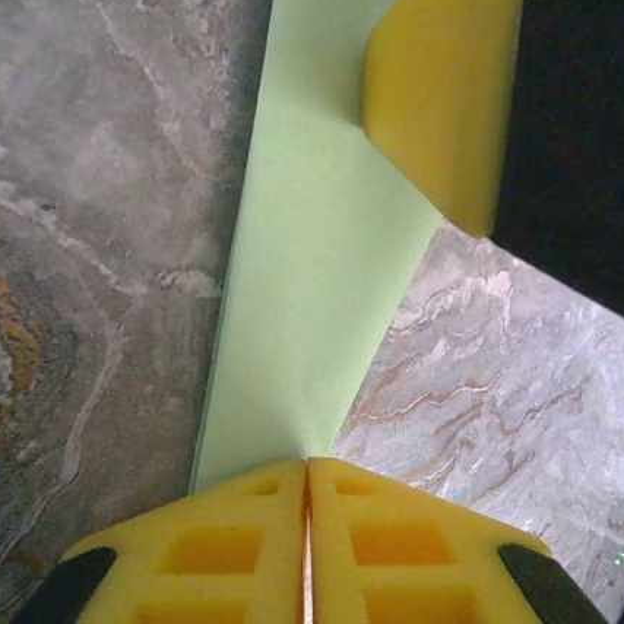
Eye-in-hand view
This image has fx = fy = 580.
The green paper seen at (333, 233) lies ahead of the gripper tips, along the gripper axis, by 11 mm.
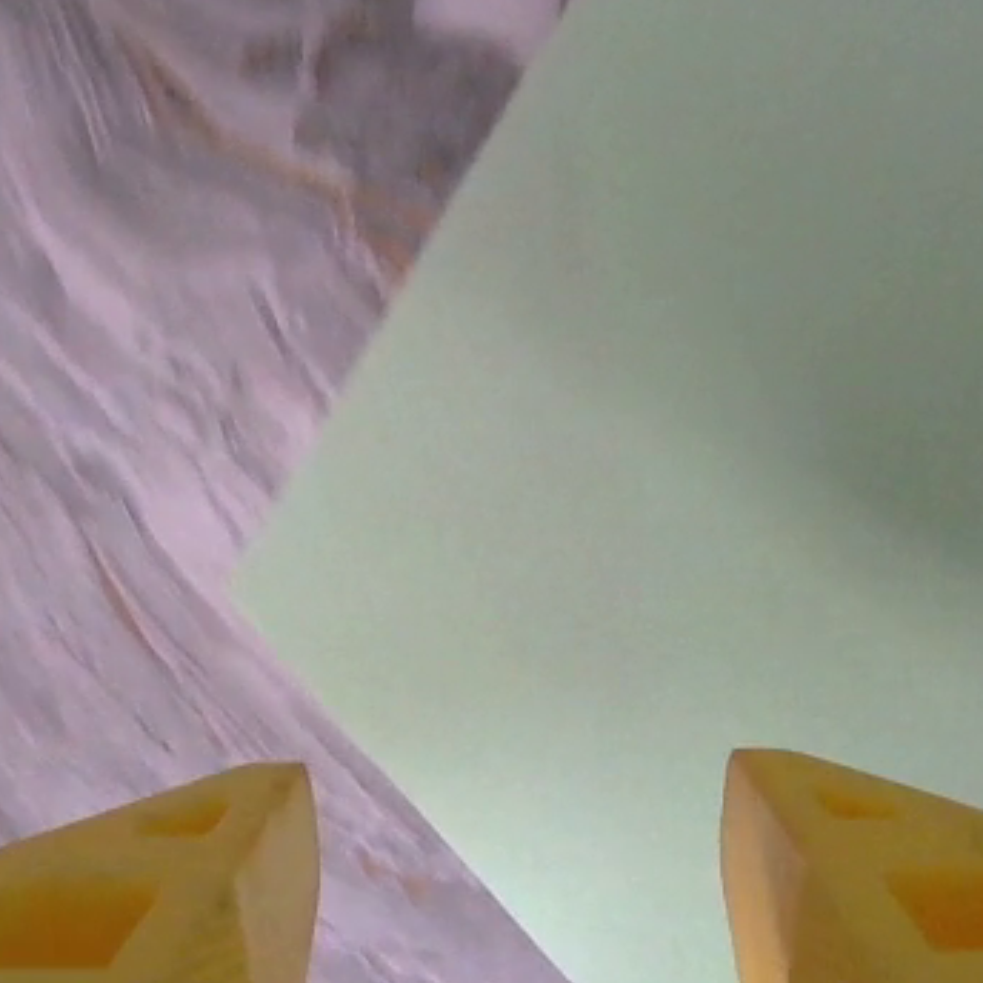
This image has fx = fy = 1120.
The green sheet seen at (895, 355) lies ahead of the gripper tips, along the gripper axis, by 45 mm.
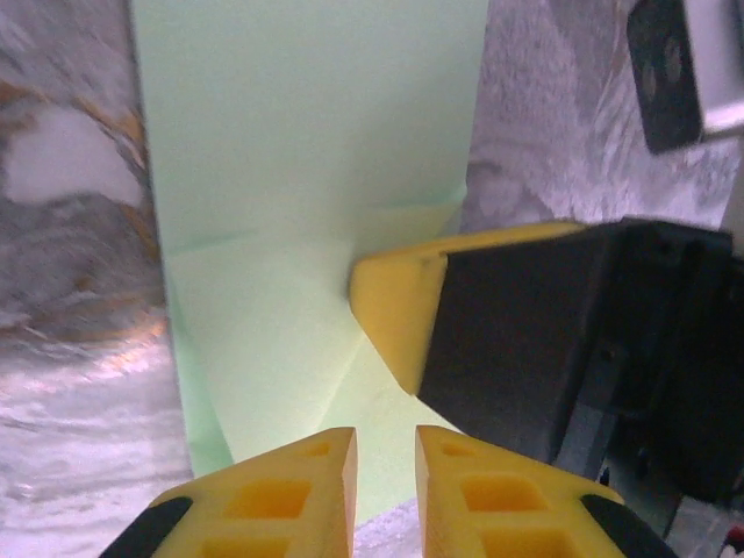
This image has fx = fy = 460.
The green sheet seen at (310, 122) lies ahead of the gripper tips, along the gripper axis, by 48 mm.
